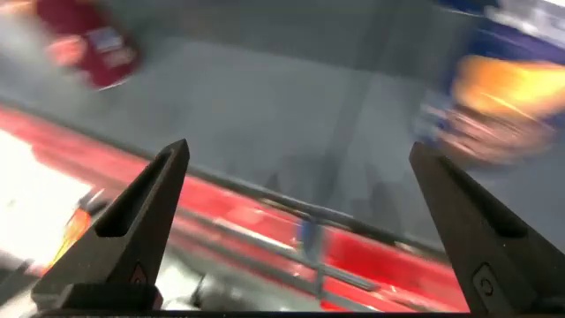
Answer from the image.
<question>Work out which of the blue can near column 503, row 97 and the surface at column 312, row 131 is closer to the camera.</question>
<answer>The blue can near column 503, row 97</answer>
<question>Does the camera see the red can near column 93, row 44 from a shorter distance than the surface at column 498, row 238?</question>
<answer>No</answer>
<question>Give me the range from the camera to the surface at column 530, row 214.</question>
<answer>19.2 centimeters</answer>
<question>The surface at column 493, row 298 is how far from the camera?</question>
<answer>7.3 centimeters</answer>
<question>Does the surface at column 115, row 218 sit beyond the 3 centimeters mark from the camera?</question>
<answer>Yes</answer>
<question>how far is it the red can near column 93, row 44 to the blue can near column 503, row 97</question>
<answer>29.2 centimeters</answer>
